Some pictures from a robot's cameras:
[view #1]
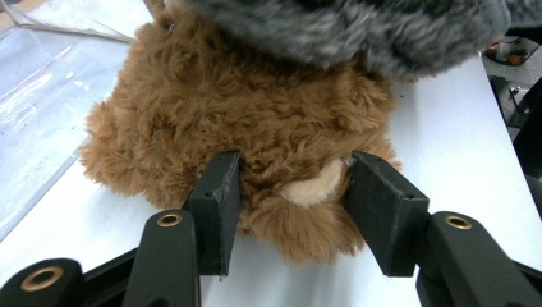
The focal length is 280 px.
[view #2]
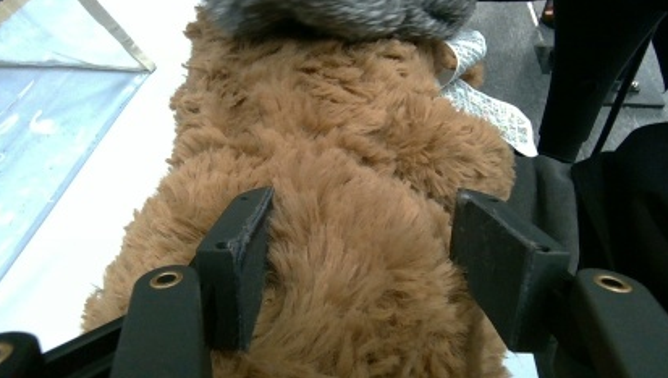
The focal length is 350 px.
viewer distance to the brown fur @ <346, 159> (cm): 11.2
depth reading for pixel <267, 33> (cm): 15.4
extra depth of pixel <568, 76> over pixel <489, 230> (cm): 33.8
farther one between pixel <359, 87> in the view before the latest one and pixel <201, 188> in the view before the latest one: pixel <359, 87> in the view before the latest one
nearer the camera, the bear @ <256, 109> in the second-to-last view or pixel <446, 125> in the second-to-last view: bear @ <256, 109> in the second-to-last view
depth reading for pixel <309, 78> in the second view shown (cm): 13.8
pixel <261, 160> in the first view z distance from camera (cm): 9.4
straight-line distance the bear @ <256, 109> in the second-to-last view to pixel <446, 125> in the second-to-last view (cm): 17.7
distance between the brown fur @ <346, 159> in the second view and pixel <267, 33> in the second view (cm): 8.0
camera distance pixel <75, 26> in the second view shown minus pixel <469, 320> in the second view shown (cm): 28.2
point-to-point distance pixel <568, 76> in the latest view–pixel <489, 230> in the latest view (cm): 44.3
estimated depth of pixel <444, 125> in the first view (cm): 20.9
